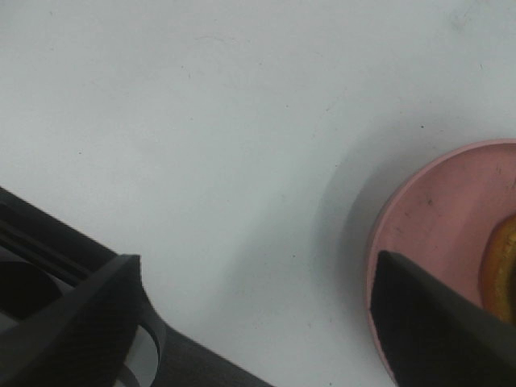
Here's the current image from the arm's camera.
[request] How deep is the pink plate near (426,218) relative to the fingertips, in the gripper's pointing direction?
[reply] 6.3 in
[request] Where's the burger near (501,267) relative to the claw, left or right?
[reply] Right
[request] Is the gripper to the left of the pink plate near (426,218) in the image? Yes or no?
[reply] Yes
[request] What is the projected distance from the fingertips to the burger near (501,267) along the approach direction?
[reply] 5.0 in
